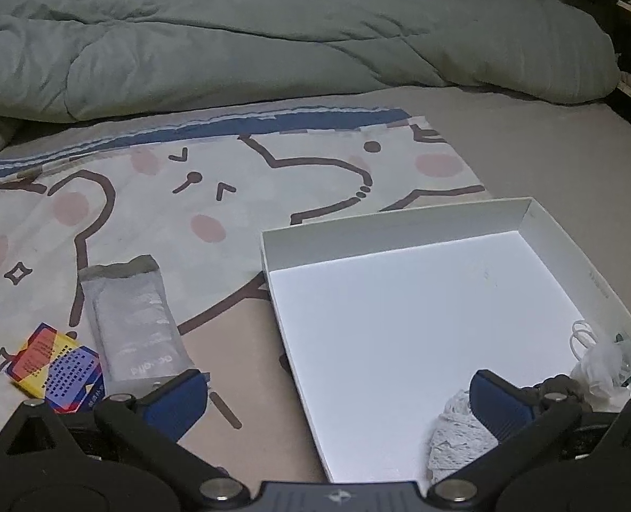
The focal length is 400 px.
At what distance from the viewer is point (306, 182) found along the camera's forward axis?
474 millimetres

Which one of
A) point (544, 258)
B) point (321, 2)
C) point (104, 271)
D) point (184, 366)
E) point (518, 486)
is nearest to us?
point (518, 486)

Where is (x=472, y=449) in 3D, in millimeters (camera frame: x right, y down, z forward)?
(101, 124, 221)

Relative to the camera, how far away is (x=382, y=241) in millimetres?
396

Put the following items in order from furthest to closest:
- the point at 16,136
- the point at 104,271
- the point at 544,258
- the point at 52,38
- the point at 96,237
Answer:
1. the point at 16,136
2. the point at 52,38
3. the point at 544,258
4. the point at 96,237
5. the point at 104,271

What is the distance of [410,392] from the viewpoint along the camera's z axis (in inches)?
11.68

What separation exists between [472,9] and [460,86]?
0.225m

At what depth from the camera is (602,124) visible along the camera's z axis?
0.845 m

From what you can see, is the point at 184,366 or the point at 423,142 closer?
the point at 184,366

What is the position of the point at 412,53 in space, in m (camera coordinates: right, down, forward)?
(0.189, -0.413, 0.713)

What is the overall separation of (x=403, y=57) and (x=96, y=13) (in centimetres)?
61.0

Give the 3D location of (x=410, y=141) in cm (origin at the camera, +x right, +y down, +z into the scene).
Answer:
(13.5, -16.5, 54.6)

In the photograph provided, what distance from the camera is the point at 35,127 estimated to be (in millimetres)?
571

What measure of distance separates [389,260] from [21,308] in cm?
37.8

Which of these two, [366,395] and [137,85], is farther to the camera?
[137,85]

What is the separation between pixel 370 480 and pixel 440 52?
78.5cm

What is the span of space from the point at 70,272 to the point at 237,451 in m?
0.246

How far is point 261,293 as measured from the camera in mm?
360

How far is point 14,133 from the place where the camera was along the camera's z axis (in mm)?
549

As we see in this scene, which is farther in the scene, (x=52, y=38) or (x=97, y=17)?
(x=97, y=17)

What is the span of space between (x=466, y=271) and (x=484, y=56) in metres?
0.620

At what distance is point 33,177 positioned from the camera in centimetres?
41.0

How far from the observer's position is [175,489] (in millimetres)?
61
